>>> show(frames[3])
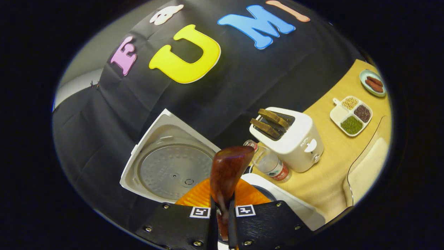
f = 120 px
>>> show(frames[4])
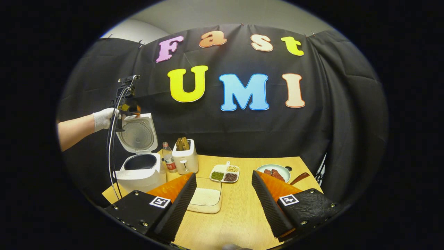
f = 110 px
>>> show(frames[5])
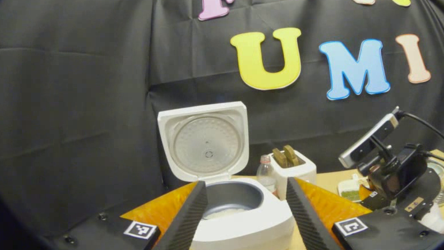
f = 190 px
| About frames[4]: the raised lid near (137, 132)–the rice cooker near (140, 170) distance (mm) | 235 |
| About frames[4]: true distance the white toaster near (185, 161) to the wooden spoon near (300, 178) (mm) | 536 |
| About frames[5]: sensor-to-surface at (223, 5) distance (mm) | 846 |
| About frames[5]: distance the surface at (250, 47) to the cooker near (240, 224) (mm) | 853 |
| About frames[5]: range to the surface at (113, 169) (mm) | 784 |
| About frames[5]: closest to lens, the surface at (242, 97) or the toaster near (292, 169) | toaster near (292, 169) |
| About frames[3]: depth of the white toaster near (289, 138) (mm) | 221 |
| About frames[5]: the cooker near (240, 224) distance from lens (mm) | 342 |
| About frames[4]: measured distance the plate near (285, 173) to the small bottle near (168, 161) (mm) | 664 |
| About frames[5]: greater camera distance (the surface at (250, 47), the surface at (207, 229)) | surface at (250, 47) |
